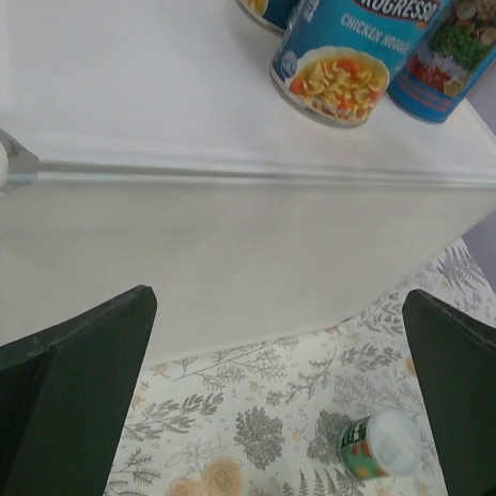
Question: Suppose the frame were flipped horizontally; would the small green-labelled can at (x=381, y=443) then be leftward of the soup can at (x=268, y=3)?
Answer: yes

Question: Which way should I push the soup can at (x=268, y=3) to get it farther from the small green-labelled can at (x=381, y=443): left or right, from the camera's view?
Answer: left

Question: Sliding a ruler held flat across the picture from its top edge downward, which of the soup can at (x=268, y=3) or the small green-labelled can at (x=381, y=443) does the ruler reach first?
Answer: the soup can

